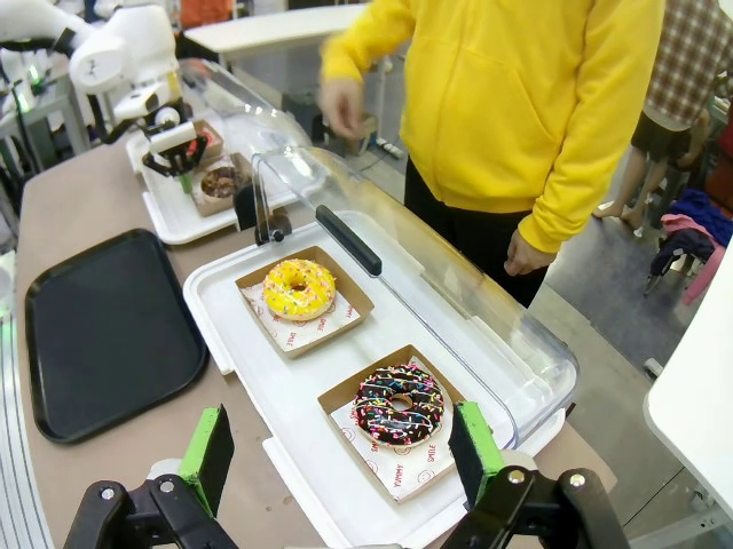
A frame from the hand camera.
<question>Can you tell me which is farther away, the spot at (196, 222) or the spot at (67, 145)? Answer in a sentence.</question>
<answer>The spot at (67, 145) lies farther out.</answer>
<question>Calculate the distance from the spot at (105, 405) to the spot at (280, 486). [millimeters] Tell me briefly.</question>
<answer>Approximately 244 mm.</answer>
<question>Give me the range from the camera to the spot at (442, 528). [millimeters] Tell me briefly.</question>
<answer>Looks like 342 mm.</answer>
